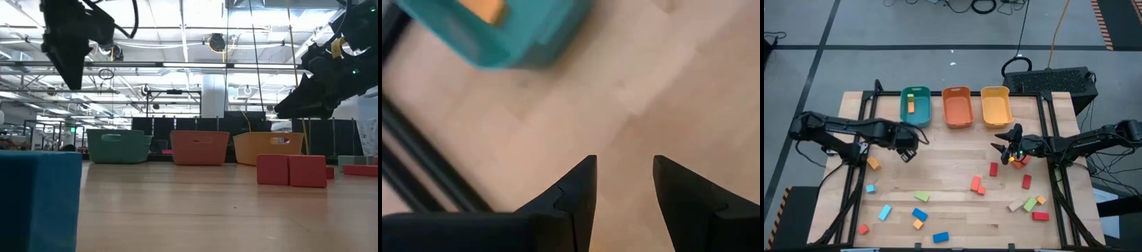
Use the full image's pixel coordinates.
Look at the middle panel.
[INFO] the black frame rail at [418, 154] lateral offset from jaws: 25cm to the left.
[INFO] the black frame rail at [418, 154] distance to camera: 29cm.
